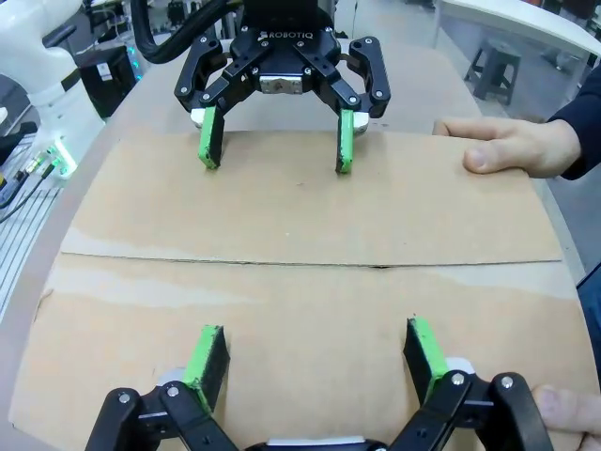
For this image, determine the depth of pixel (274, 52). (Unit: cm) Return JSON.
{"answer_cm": 22.8}
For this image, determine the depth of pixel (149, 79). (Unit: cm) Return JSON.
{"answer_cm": 54.2}
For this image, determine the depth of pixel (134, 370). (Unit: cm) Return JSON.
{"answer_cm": 15.0}
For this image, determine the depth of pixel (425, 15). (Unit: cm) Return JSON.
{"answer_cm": 309.5}
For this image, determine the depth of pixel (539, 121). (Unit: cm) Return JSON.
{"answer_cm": 160.5}
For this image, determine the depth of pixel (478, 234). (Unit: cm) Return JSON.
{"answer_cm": 19.5}
